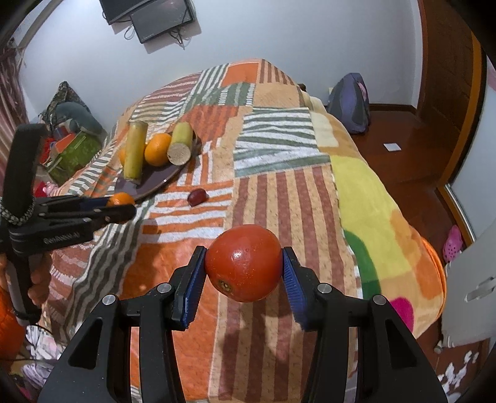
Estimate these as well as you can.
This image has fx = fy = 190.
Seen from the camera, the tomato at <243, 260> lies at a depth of 9.4 cm.
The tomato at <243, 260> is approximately 4.3 cm in width.
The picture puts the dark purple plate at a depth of 31.4 cm.
